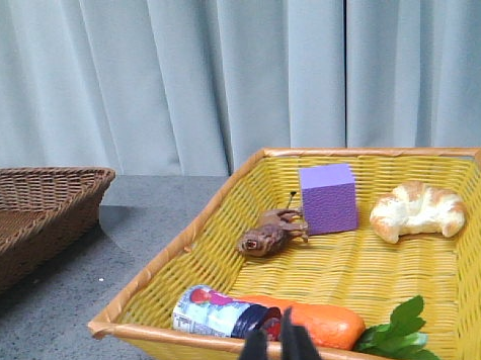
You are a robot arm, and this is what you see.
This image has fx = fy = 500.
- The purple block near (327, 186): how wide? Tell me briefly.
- My estimate is 0.059 metres.
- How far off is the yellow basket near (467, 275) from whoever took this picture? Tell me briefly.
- 0.445 metres, roughly.
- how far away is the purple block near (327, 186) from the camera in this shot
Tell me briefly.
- 0.540 metres.
